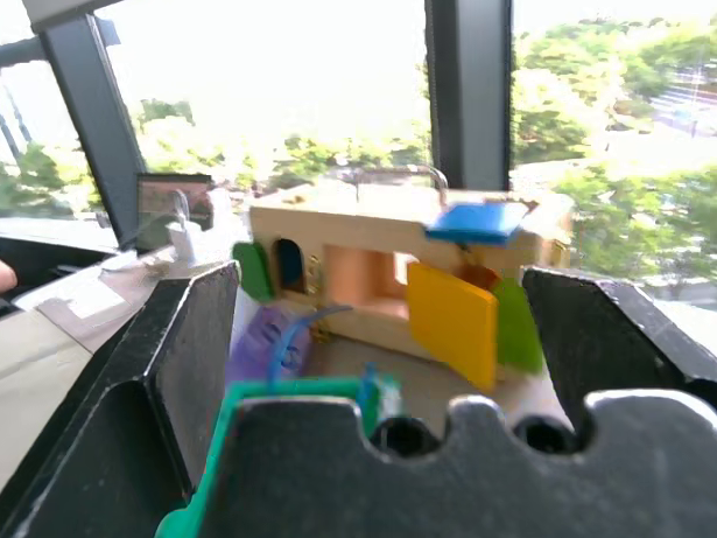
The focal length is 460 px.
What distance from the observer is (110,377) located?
0.060m

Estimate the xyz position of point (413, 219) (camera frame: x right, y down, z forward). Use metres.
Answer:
(0.048, -0.044, 0.416)

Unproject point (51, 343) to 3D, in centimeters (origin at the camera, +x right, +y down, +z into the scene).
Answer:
(-43.3, 10.5, 63.9)

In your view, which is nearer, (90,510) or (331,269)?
(90,510)

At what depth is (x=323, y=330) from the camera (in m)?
0.529

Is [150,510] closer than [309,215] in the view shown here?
Yes

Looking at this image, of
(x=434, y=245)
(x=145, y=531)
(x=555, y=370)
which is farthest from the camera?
(x=434, y=245)

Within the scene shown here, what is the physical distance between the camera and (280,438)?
0.052 meters

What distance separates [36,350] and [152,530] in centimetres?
70.3

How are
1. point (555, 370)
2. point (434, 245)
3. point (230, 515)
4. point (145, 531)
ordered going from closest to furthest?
point (230, 515) → point (145, 531) → point (555, 370) → point (434, 245)

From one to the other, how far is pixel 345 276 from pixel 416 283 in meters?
0.113

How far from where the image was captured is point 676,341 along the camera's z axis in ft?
0.214

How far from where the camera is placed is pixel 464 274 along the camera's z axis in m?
0.396

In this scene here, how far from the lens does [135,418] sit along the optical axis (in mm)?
62

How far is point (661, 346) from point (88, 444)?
0.077 metres

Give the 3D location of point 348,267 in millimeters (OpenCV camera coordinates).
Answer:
(-12, -1, 505)

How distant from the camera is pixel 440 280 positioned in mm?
390

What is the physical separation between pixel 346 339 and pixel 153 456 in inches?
18.05

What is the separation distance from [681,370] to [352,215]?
15.66 inches

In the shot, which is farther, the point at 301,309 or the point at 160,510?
the point at 301,309

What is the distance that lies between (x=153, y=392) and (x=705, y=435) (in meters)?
0.066

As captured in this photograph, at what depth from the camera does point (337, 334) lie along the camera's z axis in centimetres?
52.4

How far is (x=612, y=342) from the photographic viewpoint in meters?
0.073
